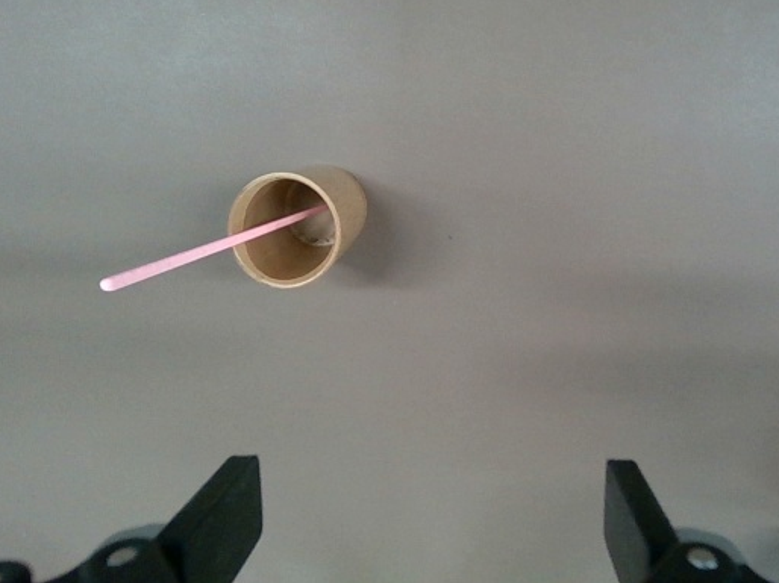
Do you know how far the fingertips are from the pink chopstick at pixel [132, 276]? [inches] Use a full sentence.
The Euclidean distance from the gripper fingertips to the pink chopstick at pixel [132, 276] is 9.7 inches.
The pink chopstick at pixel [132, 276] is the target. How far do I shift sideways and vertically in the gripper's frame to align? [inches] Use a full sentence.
To center the pink chopstick at pixel [132, 276] on the tool axis, the gripper moves 7.0 inches to the left and 1.3 inches up.
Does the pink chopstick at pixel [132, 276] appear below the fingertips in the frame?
No.
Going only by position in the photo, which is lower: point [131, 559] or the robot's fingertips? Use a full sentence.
Point [131, 559] is lower in the photo.
